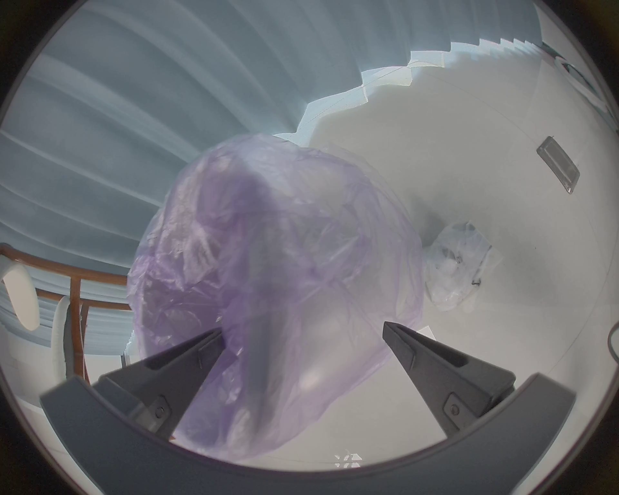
Operator: camera distance: the surface at 365,377 less than the surface at 382,104? (Y/N)
Robot: Y
Operator: camera to the surface at 296,131 distance pls
Robot: approximately 40.5cm
Operator: Out of the surface at 385,393 and the surface at 318,146, which one is the farther away?
Robot: the surface at 318,146
Operator: Verify: the surface at 433,326 has smaller depth from the camera than the surface at 233,117. (Y/N)
Robot: Y
Operator: Estimate the real-world distance between the surface at 296,131 and the surface at 382,104.
Robot: approximately 23.4cm
Operator: Please determine how far apart the surface at 233,117 and the surface at 365,377 are.
Robot: approximately 62.6cm
Operator: how far is the surface at 433,326 from the surface at 318,146 in real life
Robot: approximately 41.9cm
